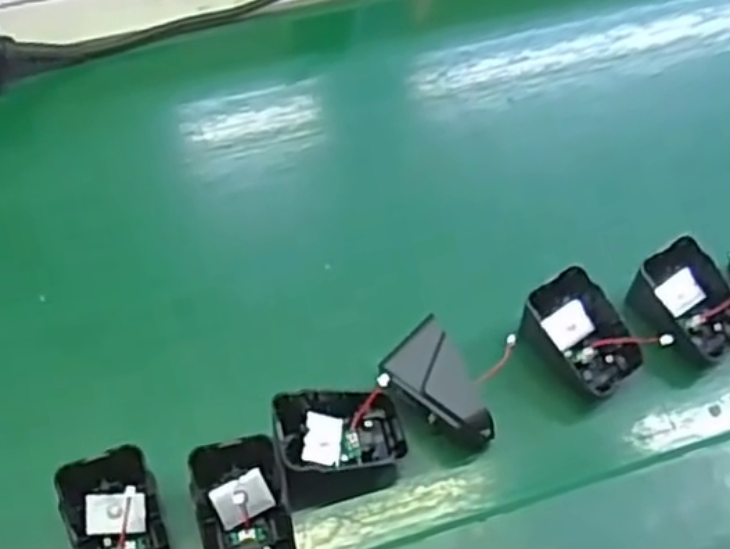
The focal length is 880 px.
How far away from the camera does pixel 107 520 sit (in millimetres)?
416

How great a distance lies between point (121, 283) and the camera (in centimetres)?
71.6

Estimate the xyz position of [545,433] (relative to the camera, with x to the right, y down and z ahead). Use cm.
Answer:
(10.2, 9.1, 49.7)

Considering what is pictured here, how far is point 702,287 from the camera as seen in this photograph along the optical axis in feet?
1.702

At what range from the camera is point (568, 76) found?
0.641 meters

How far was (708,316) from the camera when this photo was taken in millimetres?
513

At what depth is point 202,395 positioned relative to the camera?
0.729 metres

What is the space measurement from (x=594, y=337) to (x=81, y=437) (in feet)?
1.331

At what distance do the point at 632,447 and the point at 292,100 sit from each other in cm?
31.6

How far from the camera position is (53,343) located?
2.225ft

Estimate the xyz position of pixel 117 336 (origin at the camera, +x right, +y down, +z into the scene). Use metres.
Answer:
(-0.202, 0.052, 0.707)

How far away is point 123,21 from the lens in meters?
0.636

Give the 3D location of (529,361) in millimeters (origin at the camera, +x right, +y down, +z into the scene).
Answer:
(94, 51, 502)

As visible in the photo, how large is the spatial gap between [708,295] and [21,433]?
492mm

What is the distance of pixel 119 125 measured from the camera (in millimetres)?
715

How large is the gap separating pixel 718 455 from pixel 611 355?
0.077 meters
